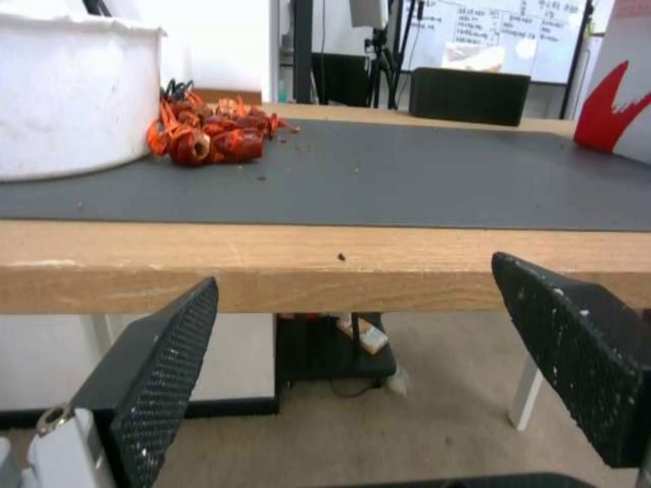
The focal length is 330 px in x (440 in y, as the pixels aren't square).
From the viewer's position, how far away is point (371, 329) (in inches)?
50.23

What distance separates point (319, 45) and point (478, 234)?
107.38 inches

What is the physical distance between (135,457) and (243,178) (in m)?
0.240

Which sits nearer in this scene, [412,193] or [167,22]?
[412,193]

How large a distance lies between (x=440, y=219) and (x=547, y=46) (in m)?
3.200

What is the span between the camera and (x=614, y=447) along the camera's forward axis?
0.228ft

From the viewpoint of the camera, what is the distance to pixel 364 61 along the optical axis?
2.622 meters

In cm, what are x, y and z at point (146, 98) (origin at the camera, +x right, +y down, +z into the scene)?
(-16.5, -10.7, 30.6)

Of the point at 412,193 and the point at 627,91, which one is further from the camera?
the point at 627,91

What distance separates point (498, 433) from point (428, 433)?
242 mm

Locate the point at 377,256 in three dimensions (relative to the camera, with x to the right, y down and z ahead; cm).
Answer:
(3.2, 0.3, 19.7)

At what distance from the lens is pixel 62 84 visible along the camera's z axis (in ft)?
0.781

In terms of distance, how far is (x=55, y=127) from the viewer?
24.5 centimetres

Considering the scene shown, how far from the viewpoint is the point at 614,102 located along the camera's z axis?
47.7 cm

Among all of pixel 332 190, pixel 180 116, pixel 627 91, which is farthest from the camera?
pixel 627 91

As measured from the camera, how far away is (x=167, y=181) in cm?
27.4

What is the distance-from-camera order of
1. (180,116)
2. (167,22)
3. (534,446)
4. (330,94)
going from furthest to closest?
(330,94) > (534,446) > (167,22) > (180,116)

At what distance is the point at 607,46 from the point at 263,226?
0.578 meters

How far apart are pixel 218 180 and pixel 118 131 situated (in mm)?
93

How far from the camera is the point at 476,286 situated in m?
0.192

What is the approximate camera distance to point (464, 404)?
1.165 meters

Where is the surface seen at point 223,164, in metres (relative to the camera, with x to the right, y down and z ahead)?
(-0.098, -0.064, 0.323)

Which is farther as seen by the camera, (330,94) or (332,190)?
(330,94)
